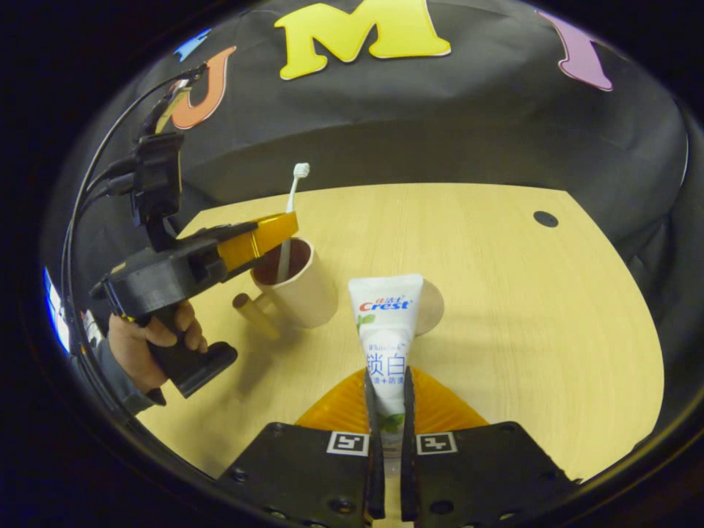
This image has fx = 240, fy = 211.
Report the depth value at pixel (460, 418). Around 6.9 centimetres.
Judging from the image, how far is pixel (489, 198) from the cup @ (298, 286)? Straight line: 42.1 centimetres.
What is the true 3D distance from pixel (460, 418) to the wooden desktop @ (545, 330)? That's roughly 24.2 centimetres.
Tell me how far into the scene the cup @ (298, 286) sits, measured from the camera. Somewhere near 23.9 centimetres.
